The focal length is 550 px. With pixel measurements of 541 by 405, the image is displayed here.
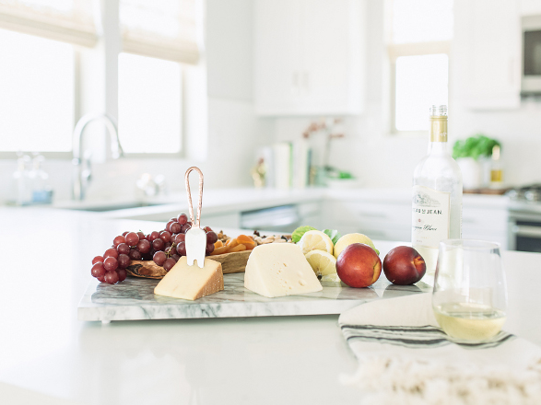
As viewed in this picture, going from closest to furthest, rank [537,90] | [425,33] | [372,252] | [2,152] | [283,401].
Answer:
[283,401], [372,252], [2,152], [537,90], [425,33]

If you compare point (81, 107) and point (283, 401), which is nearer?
point (283, 401)

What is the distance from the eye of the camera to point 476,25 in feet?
10.7

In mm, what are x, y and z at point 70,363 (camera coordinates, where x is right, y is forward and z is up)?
(-224, 614, -180)

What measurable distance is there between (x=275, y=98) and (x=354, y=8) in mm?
825

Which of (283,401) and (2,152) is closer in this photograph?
(283,401)

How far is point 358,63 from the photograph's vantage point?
383cm

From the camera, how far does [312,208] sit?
134 inches

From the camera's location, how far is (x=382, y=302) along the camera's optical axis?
2.41 feet

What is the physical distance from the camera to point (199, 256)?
79 cm

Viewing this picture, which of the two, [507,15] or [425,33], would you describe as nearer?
[507,15]

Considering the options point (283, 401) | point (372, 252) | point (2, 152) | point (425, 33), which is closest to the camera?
point (283, 401)

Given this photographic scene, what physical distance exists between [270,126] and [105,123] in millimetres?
1851

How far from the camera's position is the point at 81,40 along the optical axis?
2808 mm

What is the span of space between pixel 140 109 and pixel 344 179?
4.75ft

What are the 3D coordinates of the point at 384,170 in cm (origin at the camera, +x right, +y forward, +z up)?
(83, 402, 23)

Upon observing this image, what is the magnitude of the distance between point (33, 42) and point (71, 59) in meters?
0.24

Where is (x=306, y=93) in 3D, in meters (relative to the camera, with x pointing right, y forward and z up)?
(0.25, 3.88, 0.77)

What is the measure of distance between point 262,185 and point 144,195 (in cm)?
112

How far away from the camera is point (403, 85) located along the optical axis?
4.01m

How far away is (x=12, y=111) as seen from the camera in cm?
264

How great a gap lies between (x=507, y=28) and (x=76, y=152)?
2472 millimetres

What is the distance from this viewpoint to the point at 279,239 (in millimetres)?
1035
